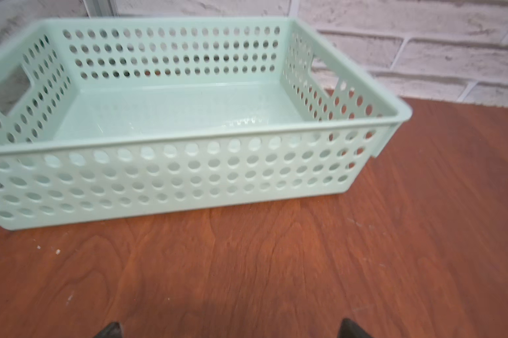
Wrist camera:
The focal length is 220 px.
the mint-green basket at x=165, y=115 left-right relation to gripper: Left
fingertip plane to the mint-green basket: 24.9 centimetres
